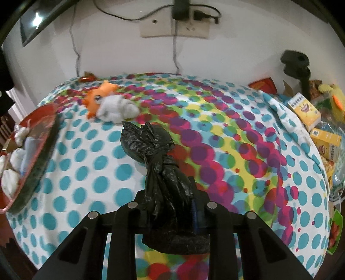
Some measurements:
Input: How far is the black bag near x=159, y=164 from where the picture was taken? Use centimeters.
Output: 10.9 centimeters
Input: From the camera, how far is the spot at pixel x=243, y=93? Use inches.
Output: 10.9 inches
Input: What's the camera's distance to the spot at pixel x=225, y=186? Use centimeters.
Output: 14.5 centimeters
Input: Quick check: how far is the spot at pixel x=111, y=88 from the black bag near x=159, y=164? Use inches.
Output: 8.2 inches
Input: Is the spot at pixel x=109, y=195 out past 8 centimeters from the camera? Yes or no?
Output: Yes
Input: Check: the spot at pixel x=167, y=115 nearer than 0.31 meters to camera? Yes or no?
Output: Yes
